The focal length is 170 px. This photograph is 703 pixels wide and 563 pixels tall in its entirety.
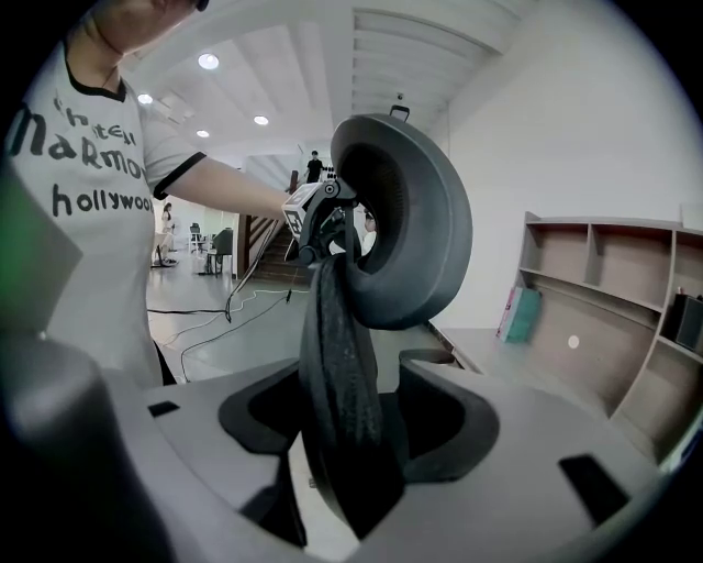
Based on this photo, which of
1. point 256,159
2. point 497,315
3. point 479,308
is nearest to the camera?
point 497,315

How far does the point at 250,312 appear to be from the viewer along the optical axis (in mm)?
1503

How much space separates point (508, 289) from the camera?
729 millimetres

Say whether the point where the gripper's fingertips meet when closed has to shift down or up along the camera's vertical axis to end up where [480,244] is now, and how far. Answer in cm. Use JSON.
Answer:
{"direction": "up", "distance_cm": 29.8}

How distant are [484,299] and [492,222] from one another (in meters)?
0.500

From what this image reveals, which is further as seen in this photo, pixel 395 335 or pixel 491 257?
pixel 395 335

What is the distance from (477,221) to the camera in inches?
39.46

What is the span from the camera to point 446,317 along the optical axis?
4.265 ft

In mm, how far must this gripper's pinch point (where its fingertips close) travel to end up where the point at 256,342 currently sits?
1312

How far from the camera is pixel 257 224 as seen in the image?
256.0cm

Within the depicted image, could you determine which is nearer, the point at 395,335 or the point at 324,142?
the point at 395,335

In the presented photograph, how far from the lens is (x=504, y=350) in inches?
19.88

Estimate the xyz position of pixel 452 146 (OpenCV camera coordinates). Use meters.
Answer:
(0.946, -1.312, 1.232)

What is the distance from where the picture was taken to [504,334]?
577 millimetres

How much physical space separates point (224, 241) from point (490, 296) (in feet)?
10.585

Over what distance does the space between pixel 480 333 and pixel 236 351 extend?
1.461 m

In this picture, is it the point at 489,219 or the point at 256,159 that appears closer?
the point at 489,219

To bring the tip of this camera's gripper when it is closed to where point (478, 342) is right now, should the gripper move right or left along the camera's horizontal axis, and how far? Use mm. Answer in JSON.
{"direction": "right", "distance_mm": 504}

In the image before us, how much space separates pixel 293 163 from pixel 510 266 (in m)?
4.791

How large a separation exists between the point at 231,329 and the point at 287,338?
19.69 inches

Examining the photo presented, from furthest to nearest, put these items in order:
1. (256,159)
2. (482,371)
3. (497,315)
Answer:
(256,159) → (497,315) → (482,371)

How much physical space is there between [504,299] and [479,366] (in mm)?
574

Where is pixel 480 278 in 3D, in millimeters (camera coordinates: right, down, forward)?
(838, -9, 961)

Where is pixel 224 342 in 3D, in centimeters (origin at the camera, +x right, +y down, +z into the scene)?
(-97.3, 46.3, 100.0)

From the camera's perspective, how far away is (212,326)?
1134 millimetres

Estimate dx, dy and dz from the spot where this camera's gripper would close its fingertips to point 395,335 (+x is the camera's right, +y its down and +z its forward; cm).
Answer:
(36.8, 44.8, 131.9)

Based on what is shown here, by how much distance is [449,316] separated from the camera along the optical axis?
1.256 m
